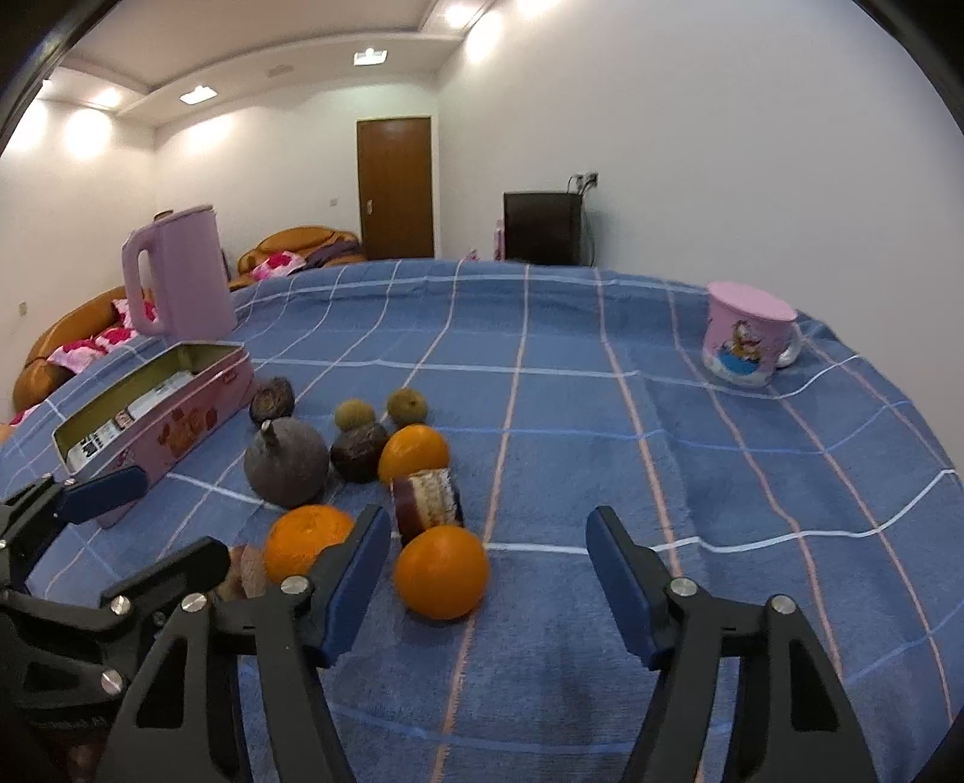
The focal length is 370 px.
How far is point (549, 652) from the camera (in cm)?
11.8
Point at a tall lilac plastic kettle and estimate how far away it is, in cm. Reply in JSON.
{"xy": [192, 297], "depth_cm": 39.7}
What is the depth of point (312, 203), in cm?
338.0
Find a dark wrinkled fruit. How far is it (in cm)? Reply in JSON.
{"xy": [356, 452], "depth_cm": 19.4}
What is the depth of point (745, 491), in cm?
18.5
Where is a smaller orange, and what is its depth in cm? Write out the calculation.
Location: (416, 447)
Edges: (379, 460), (445, 441)
Span in the image = sqrt((445 - 379)^2 + (460 - 441)^2) = 69 px
Real span: about 3.7 cm
Distance from the camera = focal length * real span / span in the image = 370 * 3.7 / 69 = 19.8 cm
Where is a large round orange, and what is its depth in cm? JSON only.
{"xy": [440, 577], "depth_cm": 12.3}
